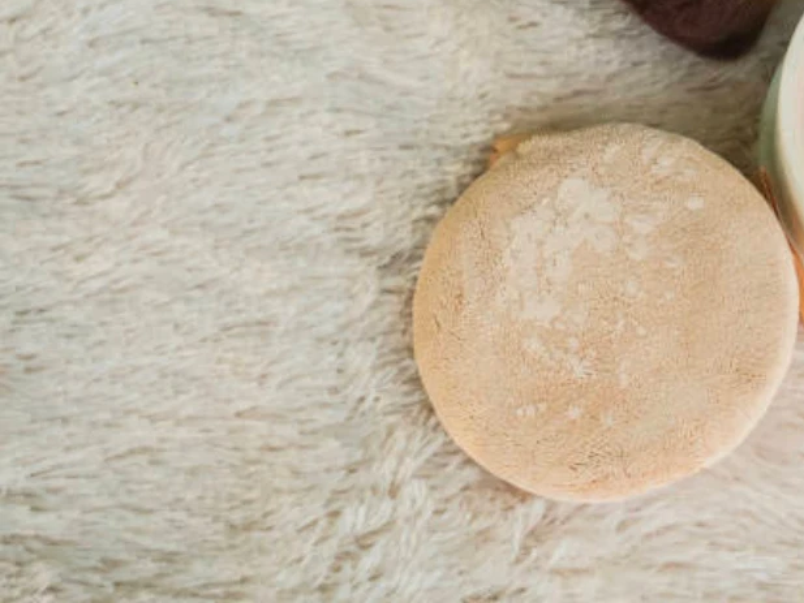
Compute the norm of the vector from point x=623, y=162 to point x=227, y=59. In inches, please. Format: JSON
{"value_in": 3.0}
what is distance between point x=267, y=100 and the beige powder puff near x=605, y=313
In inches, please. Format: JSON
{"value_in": 3.0}
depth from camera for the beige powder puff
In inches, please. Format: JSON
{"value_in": 14.9}
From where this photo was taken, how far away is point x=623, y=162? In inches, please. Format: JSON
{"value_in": 15.2}
